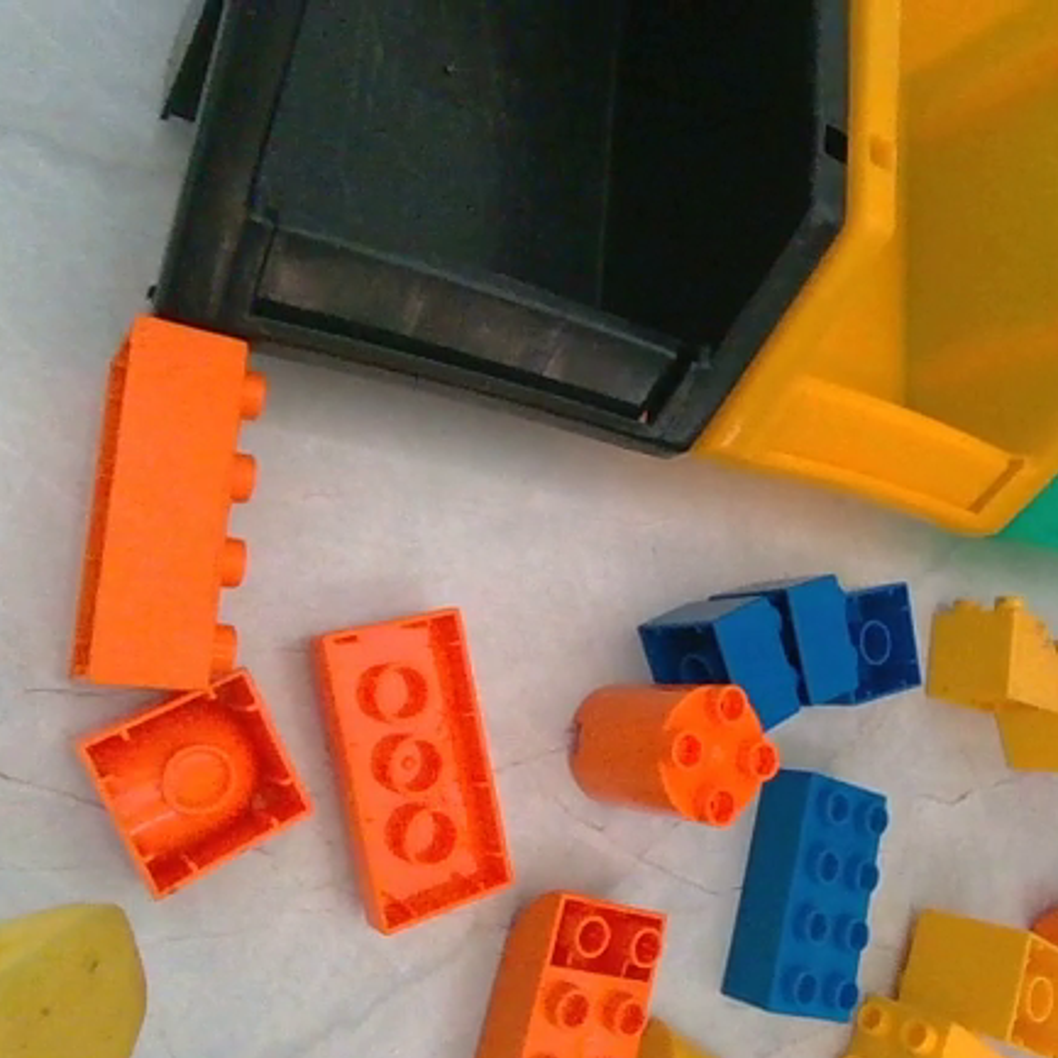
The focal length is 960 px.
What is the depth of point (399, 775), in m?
0.208
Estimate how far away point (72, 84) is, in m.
0.188
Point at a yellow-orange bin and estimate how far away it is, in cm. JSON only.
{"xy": [961, 340], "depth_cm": 30.4}
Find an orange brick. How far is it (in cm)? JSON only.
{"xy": [174, 470], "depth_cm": 16.5}
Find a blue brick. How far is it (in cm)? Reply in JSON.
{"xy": [800, 934], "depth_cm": 25.4}
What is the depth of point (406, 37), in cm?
22.8
